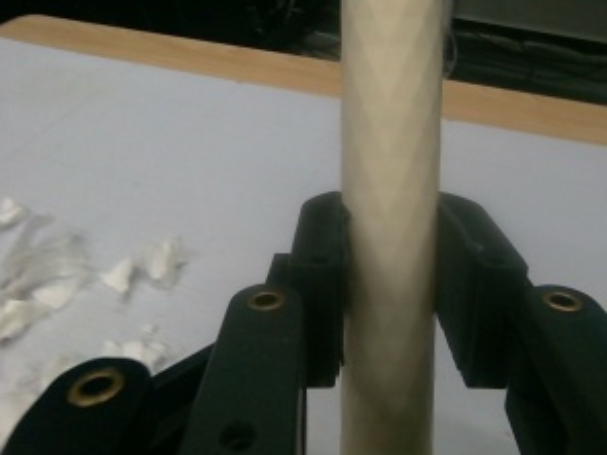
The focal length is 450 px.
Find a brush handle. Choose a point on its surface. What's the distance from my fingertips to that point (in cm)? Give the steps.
Where the fingertips would meet: pixel (386, 244), depth ~ 11.2 cm
Brush handle: pixel (389, 208), depth ~ 9.0 cm
Forward = object depth - fingertip depth = 9.0 - 11.2 = -2.2 cm
Right of the fingertips ~ -0.1 cm
Down from the fingertips ~ -0.8 cm
Total distance = sqrt(forward**2 + right**2 + down**2) = sqrt((-2.2)**2 + (-0.1)**2 + (-0.8)**2) = 2.3 cm
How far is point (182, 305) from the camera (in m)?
0.251
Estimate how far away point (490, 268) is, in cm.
7.5
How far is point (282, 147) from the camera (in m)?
0.351
